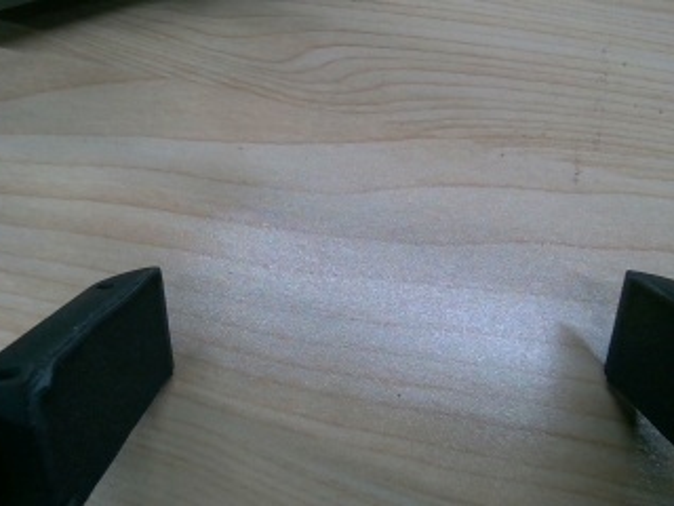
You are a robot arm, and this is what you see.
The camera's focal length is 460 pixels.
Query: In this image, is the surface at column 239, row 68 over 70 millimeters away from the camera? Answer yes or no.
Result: yes
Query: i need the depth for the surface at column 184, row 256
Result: around 119 millimeters
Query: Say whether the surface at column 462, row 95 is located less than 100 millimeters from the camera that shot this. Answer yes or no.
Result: no
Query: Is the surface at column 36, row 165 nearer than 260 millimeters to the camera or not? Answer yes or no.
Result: yes
